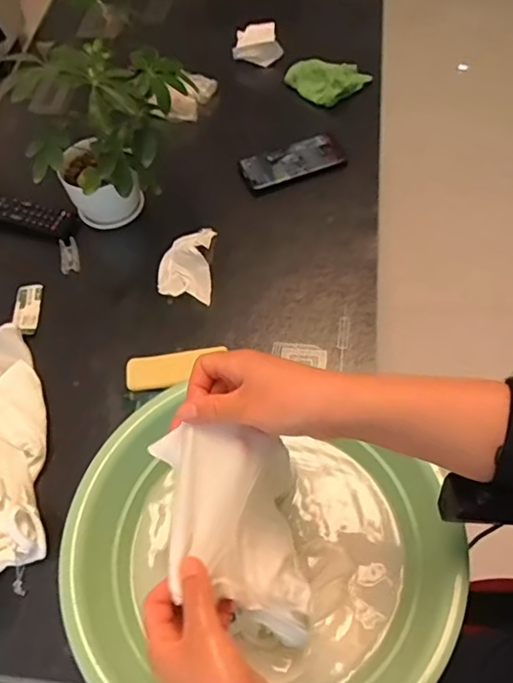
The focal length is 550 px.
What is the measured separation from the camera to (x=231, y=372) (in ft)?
1.26

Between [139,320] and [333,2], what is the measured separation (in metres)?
0.85

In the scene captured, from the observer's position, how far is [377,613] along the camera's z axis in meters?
0.49

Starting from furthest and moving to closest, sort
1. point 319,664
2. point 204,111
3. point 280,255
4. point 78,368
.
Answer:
point 204,111
point 280,255
point 78,368
point 319,664

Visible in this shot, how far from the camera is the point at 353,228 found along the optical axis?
32.81 inches

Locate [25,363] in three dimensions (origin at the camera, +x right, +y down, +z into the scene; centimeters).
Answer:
(-29.4, 3.0, 70.9)

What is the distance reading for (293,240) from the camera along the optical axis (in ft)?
2.67

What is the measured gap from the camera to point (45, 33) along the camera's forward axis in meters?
1.15

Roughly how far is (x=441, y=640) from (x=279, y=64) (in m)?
0.98

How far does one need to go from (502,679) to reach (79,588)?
347mm

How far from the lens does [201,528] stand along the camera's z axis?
37.8cm

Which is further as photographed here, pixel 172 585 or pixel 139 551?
pixel 139 551

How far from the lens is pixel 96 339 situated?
0.76 m

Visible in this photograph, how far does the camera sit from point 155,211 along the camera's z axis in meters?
0.85

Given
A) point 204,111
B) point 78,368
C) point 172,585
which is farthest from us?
point 204,111

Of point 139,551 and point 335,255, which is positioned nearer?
point 139,551

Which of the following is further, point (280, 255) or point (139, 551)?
point (280, 255)

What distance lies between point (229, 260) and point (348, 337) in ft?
0.70

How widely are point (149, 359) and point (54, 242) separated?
0.875 ft

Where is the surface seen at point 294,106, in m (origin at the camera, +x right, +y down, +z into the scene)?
(0.073, -0.440, 1.069)

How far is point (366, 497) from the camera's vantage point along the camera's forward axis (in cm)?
54.9

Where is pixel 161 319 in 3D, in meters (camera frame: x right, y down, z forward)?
(-0.133, -0.029, 0.776)

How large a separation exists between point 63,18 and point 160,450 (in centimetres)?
105.1
